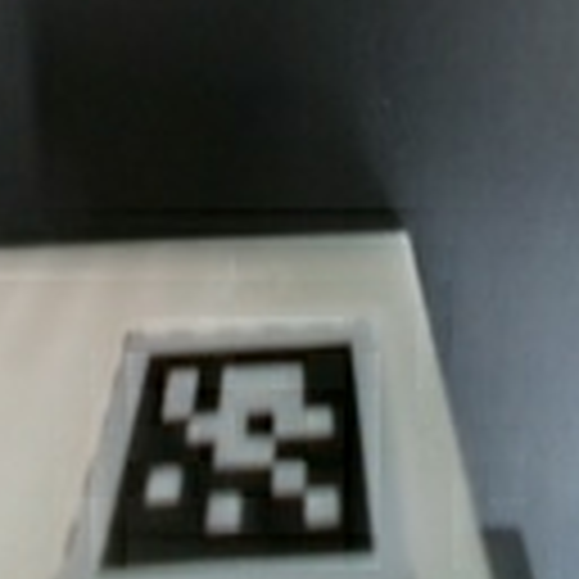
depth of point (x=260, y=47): 3.2 in
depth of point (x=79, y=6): 3.2 in
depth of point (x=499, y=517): 3.7 in
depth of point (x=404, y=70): 3.2 in
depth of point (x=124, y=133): 3.3 in
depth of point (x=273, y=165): 3.3 in
